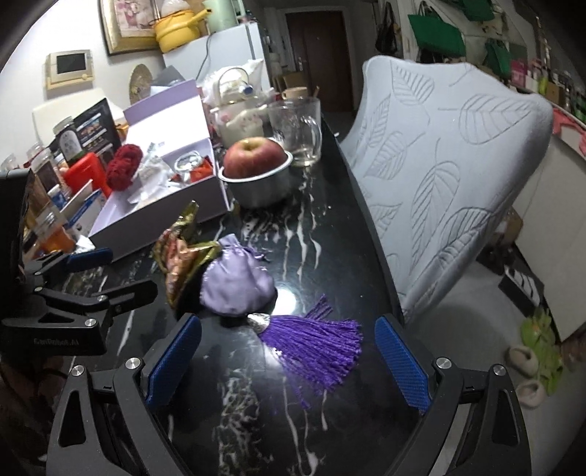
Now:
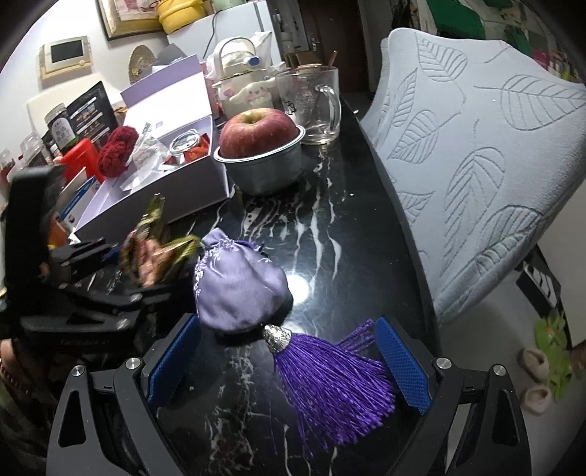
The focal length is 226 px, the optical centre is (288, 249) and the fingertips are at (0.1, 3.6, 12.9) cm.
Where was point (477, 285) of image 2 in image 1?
[441, 278]
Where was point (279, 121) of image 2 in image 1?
[273, 149]
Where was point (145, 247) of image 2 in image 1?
[175, 245]
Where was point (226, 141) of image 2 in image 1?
[230, 165]
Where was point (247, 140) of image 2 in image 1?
[248, 165]
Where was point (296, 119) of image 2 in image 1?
[284, 144]
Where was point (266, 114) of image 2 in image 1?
[262, 143]
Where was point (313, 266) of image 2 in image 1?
[299, 260]
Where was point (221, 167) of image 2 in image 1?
[222, 185]
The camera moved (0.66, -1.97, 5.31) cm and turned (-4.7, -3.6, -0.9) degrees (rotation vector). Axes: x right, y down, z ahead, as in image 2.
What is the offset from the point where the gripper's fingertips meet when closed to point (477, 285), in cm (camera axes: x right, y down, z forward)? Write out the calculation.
Same point in image 1: (441, 278)
Lens distortion: too large to triangulate
Depth by eye ~ 18.8 cm
Right of the camera ~ 21.5 cm
Down from the camera ~ 4.1 cm
From the fingertips = (right, down, depth) - fingertips = (21.5, 4.1, 18.8) - (0.1, 3.6, 12.9) = (21.4, 0.5, 5.9) cm
Between the fingers? no
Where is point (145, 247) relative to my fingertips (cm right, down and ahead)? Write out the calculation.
Same point in image 1: (175, 245)
Lens distortion: too large to triangulate
Depth by eye ~ 14.9 cm
Right of the camera ~ -11.0 cm
Down from the camera ~ -0.2 cm
From the fingertips = (right, down, depth) - fingertips = (-11.0, -0.2, 14.9) - (0.1, 3.6, 12.9) = (-11.1, -3.8, 2.0) cm
Between the fingers? no
